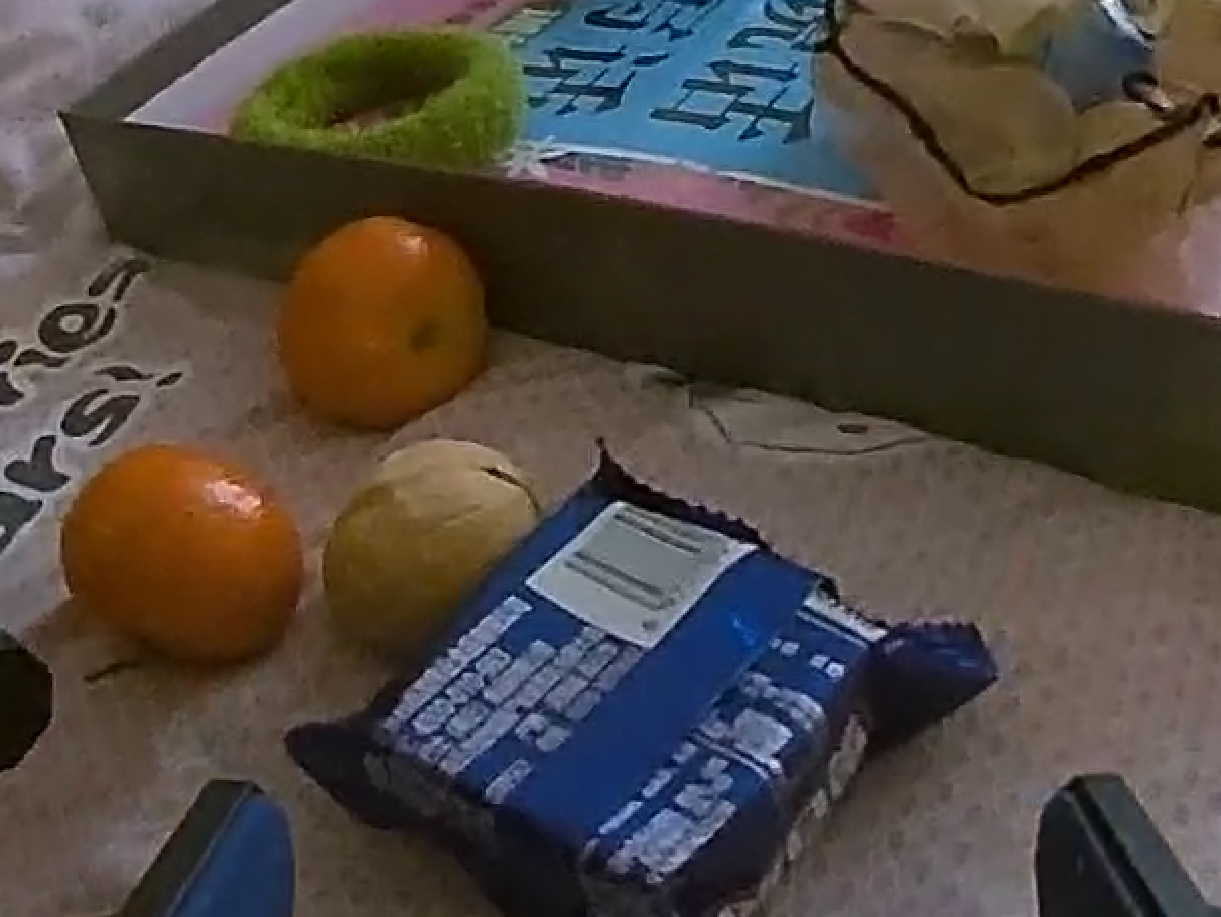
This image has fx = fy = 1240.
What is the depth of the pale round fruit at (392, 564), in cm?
18.2
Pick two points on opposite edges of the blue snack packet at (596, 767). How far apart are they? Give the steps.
Physical size ~ 5.8 cm
Edges: (499, 908), (758, 536)
Size in the image = sqrt((758 - 499)**2 + (908 - 536)**2) = 453 px
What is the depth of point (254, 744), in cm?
17.2
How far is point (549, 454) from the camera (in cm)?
21.4
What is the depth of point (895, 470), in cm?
20.3
